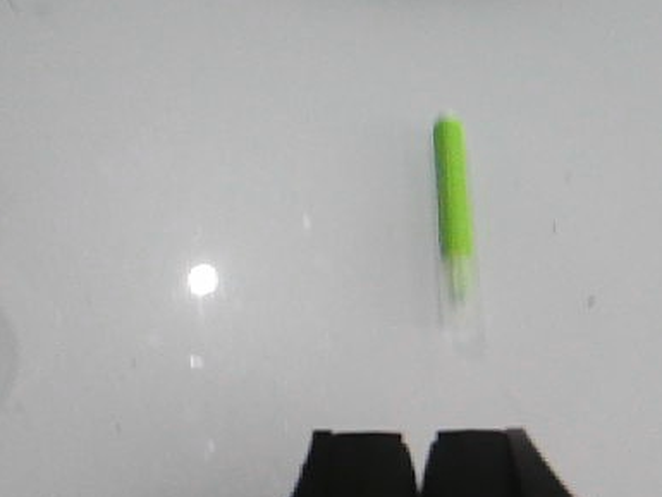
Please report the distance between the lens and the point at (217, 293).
Approx. 420 mm
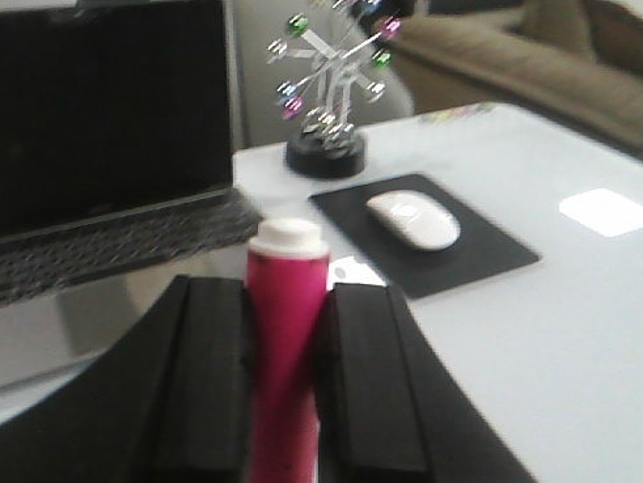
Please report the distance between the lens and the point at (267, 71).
Approx. 1048 mm
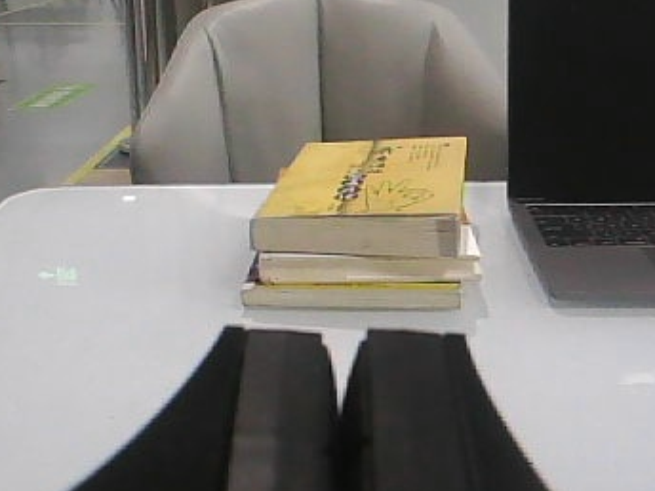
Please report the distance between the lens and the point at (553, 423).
Approx. 519 mm
